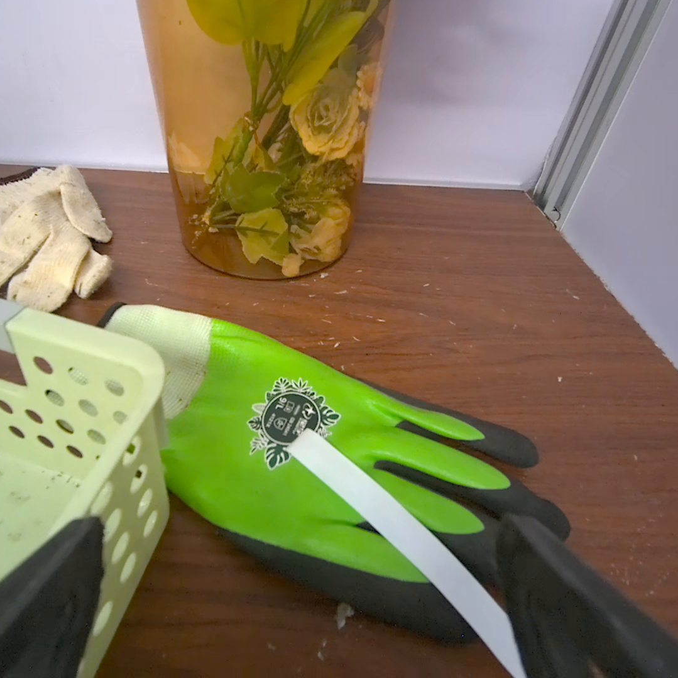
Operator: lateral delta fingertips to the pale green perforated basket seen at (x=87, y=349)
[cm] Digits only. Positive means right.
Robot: -6.8
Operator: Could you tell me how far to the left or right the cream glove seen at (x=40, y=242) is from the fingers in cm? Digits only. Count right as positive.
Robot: -18.3
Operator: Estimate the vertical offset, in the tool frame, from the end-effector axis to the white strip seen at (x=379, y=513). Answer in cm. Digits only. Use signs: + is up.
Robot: -6.0
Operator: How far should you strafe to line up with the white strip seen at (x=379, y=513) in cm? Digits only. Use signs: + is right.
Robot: 4.0
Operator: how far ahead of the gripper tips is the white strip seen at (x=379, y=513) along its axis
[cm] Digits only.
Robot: 5.6
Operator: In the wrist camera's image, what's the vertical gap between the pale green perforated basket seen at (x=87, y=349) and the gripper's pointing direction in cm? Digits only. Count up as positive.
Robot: 0.9
